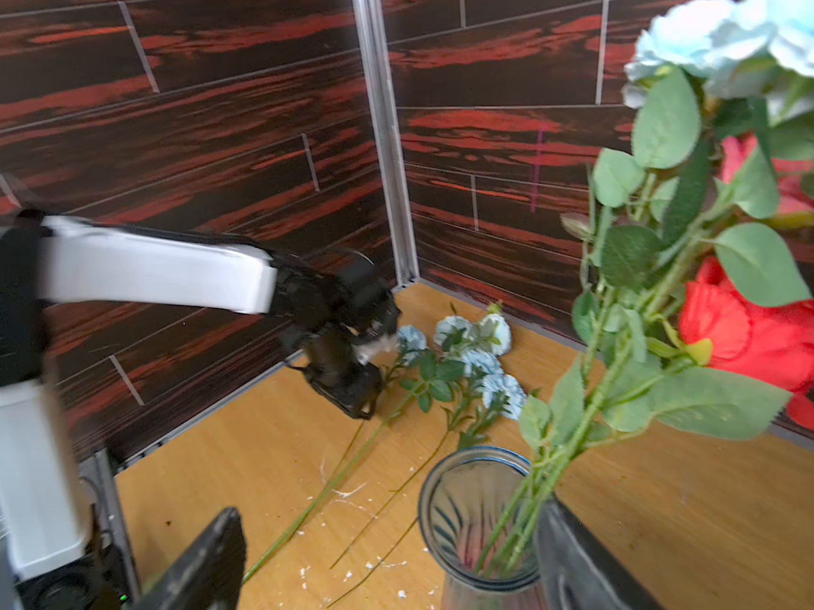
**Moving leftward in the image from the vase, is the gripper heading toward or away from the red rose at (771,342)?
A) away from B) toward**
A)

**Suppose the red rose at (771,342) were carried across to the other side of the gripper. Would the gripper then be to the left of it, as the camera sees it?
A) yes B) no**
B)

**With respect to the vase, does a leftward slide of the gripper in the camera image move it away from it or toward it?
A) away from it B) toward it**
A)

